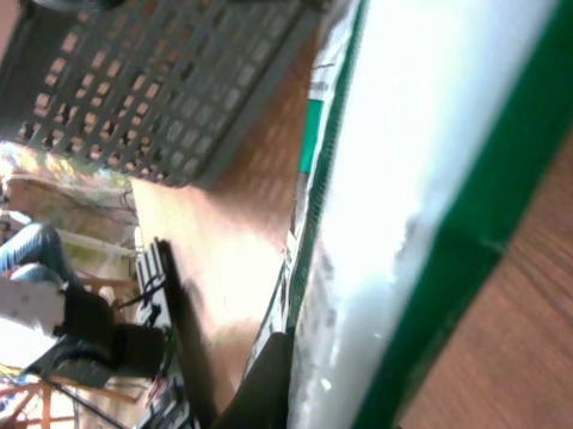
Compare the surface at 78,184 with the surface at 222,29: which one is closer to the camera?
surface at 222,29

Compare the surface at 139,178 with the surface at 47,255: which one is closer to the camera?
surface at 139,178

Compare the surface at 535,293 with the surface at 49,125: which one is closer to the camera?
surface at 535,293

